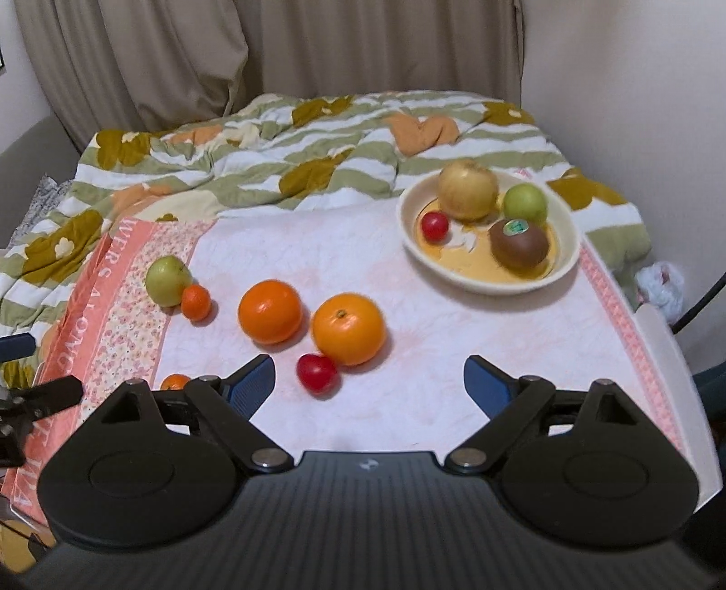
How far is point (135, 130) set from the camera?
1171 millimetres

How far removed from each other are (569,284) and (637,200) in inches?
26.65

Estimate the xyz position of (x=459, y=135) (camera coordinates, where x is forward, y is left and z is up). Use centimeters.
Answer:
(88.8, -26.5, 41.0)

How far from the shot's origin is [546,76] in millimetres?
946

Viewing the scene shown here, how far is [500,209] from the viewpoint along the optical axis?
378 mm

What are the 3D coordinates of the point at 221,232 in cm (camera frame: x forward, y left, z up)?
(41.5, 19.2, 6.1)

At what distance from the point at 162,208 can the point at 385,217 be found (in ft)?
2.134

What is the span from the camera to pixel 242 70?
1123mm

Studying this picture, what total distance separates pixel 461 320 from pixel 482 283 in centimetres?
4.0

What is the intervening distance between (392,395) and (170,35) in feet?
4.798

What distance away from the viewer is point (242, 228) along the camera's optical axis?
0.413 m

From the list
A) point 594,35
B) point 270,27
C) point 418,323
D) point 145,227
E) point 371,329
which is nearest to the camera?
point 371,329

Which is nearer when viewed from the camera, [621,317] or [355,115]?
[621,317]

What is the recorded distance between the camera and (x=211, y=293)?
0.342 m

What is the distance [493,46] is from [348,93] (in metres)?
0.682

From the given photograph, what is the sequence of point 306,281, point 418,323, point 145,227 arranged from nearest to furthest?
point 418,323, point 306,281, point 145,227

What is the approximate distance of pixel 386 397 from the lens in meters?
0.251

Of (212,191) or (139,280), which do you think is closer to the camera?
(139,280)

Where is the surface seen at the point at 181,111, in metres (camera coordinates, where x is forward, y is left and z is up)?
(1.149, 0.786, 0.708)

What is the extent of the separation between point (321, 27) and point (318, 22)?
0.097 ft

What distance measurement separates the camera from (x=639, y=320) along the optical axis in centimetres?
24.6

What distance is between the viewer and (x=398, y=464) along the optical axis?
0.181 feet

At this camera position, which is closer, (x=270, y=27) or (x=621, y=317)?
(x=621, y=317)
